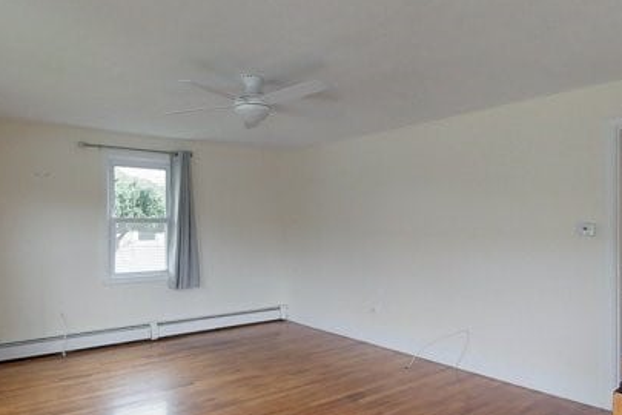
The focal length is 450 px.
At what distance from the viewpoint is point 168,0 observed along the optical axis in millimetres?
2120

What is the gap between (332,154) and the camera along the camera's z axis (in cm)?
582

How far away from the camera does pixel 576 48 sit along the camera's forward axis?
2.82 metres

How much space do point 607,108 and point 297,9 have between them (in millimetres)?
2609

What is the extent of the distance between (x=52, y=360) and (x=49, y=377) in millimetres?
545

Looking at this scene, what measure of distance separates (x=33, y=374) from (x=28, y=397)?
0.62 metres

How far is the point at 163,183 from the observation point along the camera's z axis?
17.9 feet

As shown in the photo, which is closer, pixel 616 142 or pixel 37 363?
pixel 616 142

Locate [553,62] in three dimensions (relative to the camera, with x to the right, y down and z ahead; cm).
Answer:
(154, -92, 304)

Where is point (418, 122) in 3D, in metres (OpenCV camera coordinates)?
(1.08, -0.86, 4.71)

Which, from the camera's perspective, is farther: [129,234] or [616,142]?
[129,234]

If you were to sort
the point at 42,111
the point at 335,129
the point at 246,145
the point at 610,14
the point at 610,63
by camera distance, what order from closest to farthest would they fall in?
the point at 610,14, the point at 610,63, the point at 42,111, the point at 335,129, the point at 246,145

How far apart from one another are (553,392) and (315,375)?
1947 millimetres

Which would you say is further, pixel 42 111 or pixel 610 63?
pixel 42 111

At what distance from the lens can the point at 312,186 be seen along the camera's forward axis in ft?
20.0

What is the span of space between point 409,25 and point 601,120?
79.4 inches

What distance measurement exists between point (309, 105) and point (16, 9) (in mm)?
2300

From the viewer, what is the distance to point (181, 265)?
17.6 feet

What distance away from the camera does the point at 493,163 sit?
421cm

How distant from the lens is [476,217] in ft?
14.2

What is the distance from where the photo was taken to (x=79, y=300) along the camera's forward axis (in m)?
4.70

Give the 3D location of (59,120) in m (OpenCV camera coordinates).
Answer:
(-2.54, -0.87, 4.44)

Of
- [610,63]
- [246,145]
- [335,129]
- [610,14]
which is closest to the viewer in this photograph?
[610,14]
